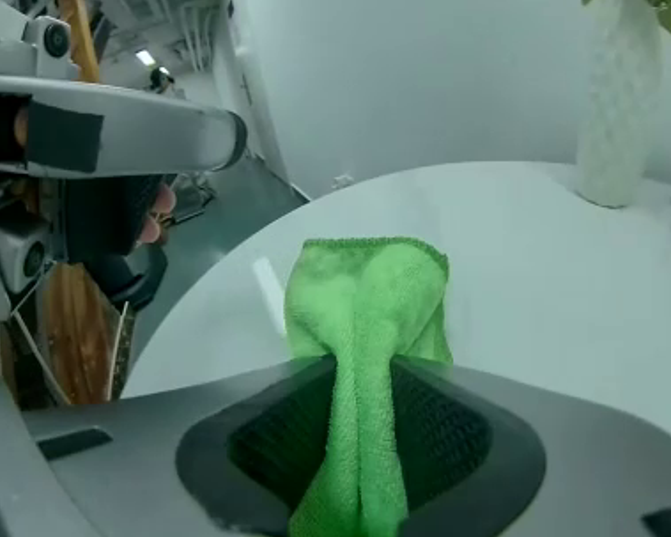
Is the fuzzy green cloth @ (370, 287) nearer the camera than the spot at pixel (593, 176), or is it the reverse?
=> fuzzy green cloth @ (370, 287)
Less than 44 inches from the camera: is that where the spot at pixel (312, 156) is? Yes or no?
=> no
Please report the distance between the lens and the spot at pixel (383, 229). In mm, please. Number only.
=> 244
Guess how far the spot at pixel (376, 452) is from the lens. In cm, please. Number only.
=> 9.6
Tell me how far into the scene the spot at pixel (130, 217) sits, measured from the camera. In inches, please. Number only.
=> 4.6
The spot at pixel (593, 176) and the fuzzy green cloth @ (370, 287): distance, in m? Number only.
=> 0.247
